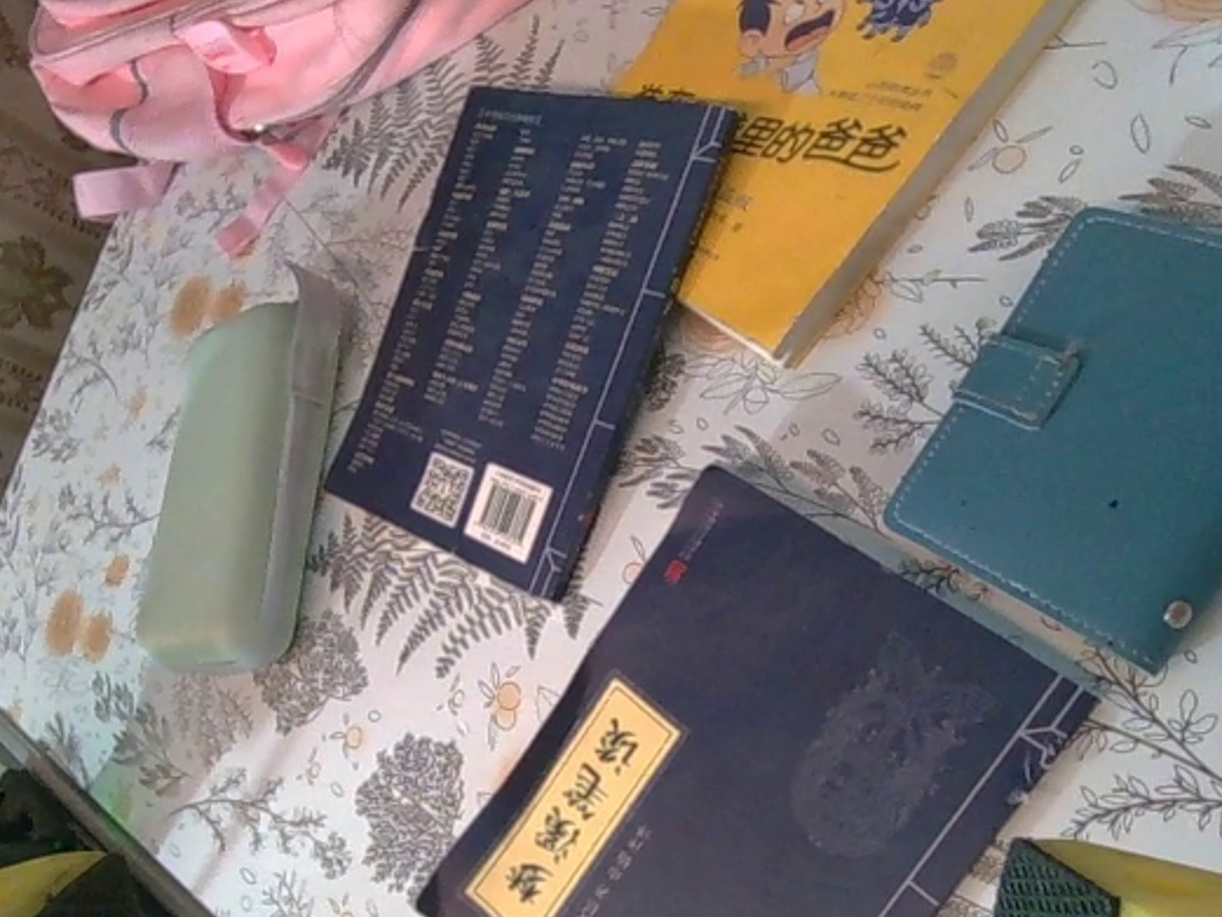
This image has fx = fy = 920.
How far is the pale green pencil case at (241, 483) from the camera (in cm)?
41.8
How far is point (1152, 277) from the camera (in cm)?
23.6
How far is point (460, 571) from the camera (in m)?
0.37
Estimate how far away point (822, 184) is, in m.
0.30
